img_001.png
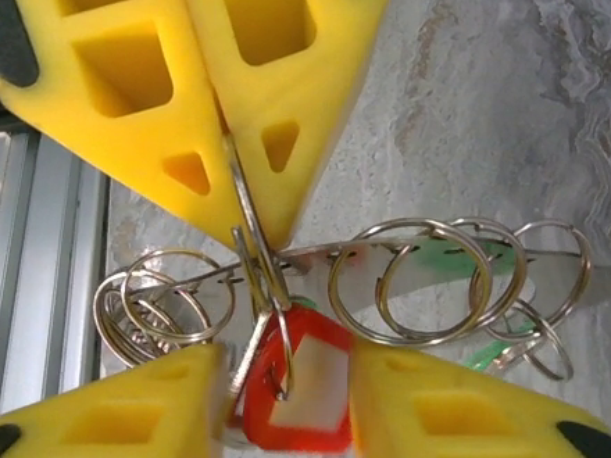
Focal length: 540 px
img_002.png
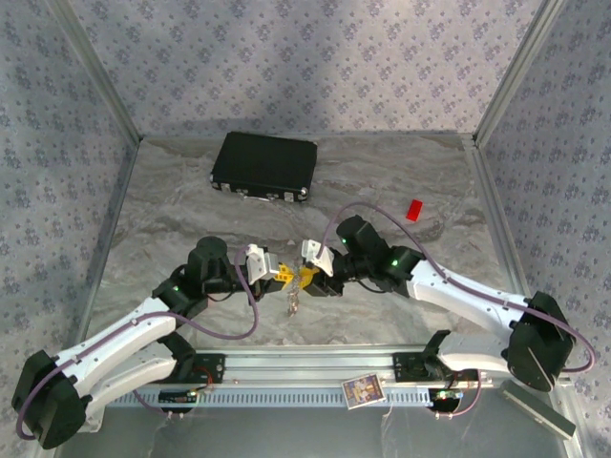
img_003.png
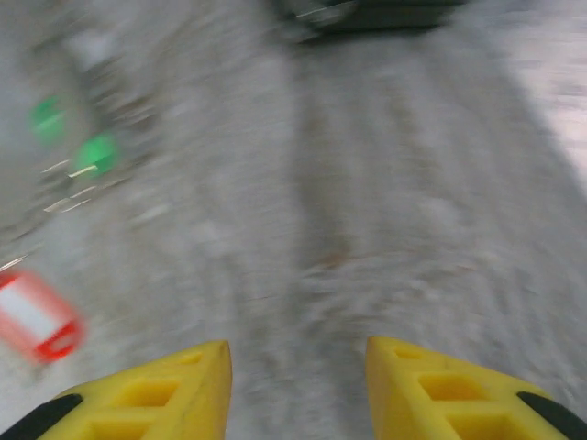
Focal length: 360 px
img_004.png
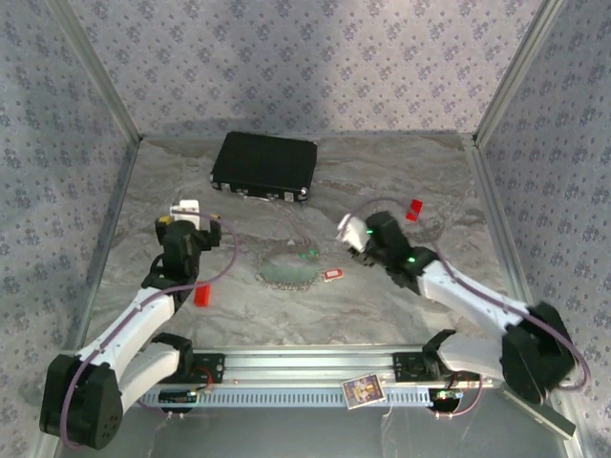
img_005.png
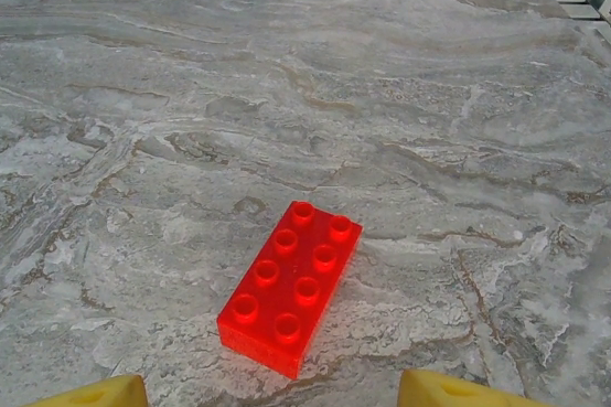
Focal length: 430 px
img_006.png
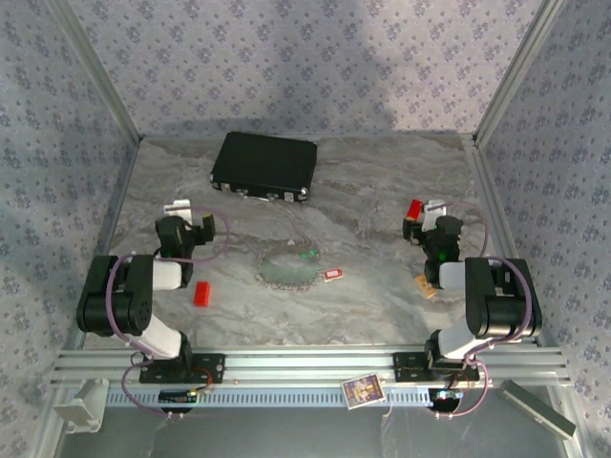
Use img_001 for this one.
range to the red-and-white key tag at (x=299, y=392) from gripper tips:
5 mm
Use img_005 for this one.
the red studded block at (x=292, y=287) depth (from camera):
155 mm
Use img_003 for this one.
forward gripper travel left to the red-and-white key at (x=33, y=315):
62 mm
